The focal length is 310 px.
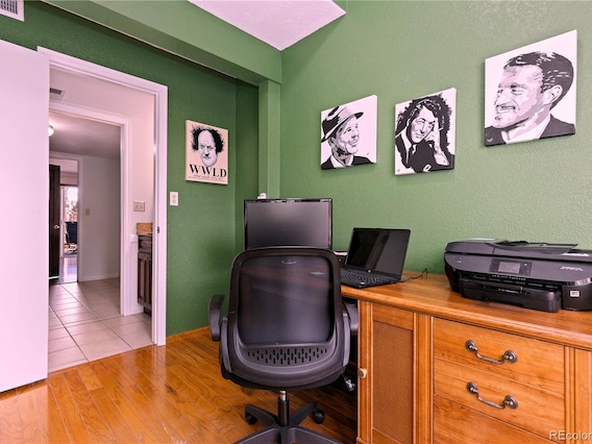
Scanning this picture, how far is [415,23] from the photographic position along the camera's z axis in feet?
6.01

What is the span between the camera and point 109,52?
2326mm

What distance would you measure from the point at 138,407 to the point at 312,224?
150 centimetres

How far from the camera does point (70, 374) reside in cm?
208

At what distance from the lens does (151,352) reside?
8.13 feet

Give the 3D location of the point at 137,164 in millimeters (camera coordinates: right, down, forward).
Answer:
(-1950, -709, 3664)

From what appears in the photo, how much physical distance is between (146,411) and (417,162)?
211 centimetres

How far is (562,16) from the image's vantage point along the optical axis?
139 cm

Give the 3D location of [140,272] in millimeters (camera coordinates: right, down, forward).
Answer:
(-1845, 596, 3538)

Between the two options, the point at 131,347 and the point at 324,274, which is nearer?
the point at 324,274

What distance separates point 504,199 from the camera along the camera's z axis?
1.53m

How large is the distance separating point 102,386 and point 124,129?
2783mm

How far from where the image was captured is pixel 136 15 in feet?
5.97

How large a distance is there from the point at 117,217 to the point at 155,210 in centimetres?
393

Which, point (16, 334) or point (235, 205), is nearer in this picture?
point (16, 334)

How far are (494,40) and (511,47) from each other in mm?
93

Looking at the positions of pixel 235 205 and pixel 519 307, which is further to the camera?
pixel 235 205

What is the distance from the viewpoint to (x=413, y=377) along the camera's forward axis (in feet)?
3.95

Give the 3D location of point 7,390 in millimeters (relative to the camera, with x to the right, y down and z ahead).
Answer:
(-1801, 1050, 1835)

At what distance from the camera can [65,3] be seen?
167cm

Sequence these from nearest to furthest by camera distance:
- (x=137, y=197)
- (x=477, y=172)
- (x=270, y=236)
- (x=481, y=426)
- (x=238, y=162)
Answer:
1. (x=481, y=426)
2. (x=477, y=172)
3. (x=270, y=236)
4. (x=238, y=162)
5. (x=137, y=197)

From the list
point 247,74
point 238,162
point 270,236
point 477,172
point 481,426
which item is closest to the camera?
point 481,426

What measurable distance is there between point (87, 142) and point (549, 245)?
5661mm
